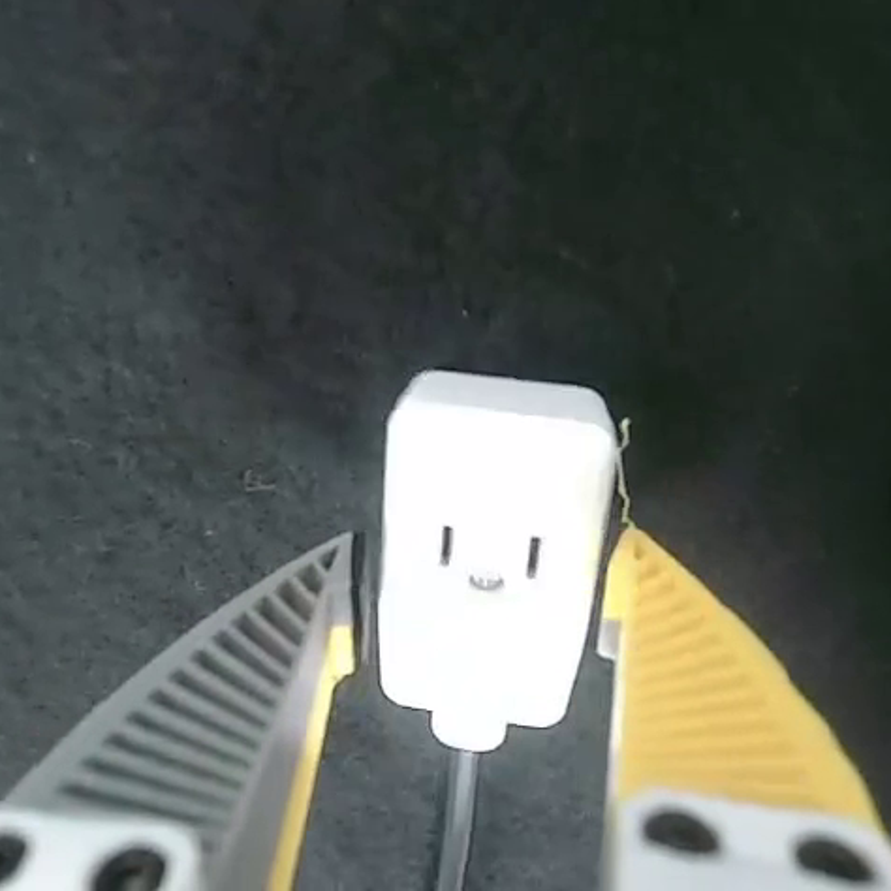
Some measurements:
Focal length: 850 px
the white outlet socket seen at column 499, row 489 measured width ... 1.1 inches.
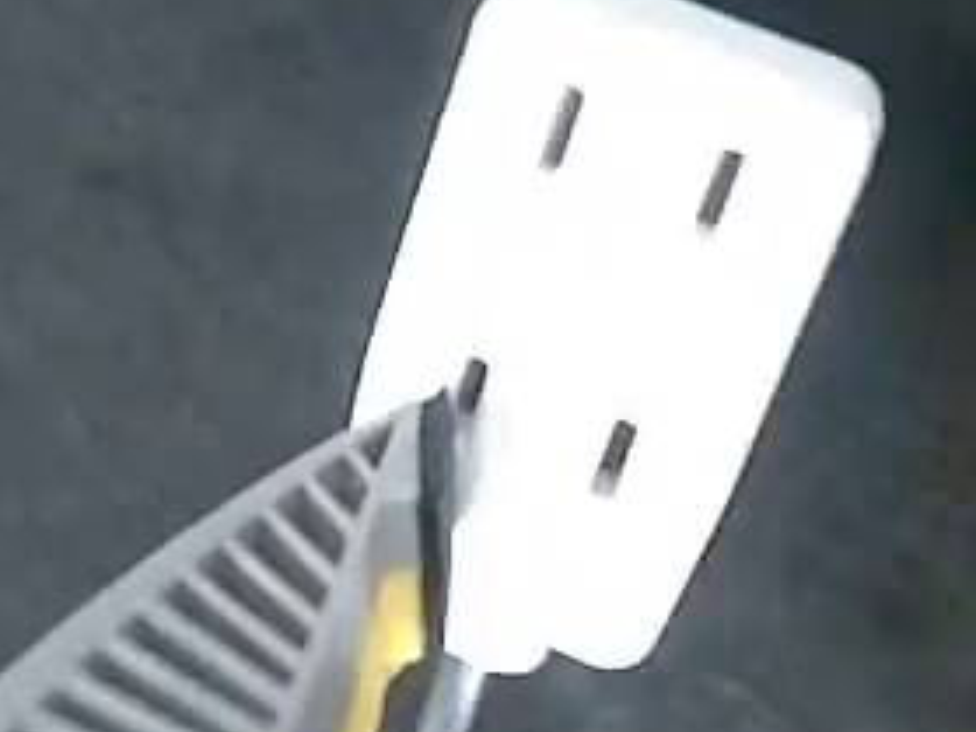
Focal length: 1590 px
the white outlet socket block seen at column 627, row 278 measured width ... 1.2 inches.
